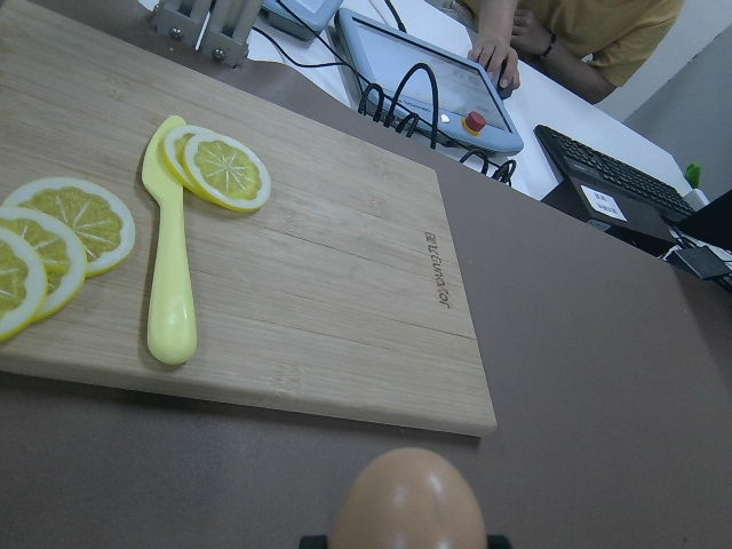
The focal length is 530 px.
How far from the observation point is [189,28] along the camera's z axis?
0.402 metres

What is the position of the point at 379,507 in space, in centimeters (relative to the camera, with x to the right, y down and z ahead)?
(0.4, 6.5, 15.0)

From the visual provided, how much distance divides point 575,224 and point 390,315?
35.3 centimetres

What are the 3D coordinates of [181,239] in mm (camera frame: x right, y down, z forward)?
(-97, -20, 280)

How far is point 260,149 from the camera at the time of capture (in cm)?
36.8

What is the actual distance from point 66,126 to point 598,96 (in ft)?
4.969

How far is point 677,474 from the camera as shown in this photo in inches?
17.07

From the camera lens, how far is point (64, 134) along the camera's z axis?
0.291 m

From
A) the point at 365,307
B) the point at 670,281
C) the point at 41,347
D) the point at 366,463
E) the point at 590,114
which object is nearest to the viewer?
the point at 41,347

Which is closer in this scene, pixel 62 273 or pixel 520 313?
pixel 62 273

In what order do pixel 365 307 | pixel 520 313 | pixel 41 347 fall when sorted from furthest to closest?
pixel 520 313 > pixel 365 307 > pixel 41 347

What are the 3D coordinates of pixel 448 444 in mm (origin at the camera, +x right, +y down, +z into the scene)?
(50, 102, 325)

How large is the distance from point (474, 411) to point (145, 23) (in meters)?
0.366

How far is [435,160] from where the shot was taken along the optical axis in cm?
51.7

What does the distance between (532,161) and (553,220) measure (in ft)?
1.172

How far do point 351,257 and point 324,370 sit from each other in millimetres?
91

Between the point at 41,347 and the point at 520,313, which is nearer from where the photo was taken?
the point at 41,347

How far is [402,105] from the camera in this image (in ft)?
2.238

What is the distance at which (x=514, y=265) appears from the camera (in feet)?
1.577

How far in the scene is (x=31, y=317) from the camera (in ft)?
0.716

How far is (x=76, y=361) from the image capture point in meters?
0.225

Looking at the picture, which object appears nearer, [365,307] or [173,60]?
[365,307]

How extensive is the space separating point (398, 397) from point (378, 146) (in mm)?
230
